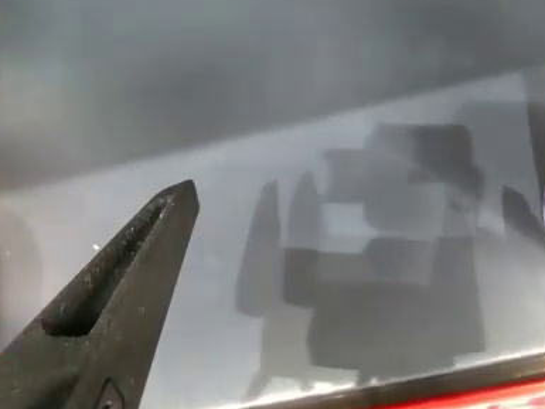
* **point (62, 251) depth beyond point (371, 190):** 3.7 centimeters
* **point (440, 64) depth beyond point (500, 241):** 3.1 centimeters
* **point (116, 55) depth beyond point (283, 259):** 6.0 centimeters
* **point (378, 10) observed depth:** 22.6 centimeters
* **spatial distance point (371, 190) to point (440, 64):** 6.8 centimeters
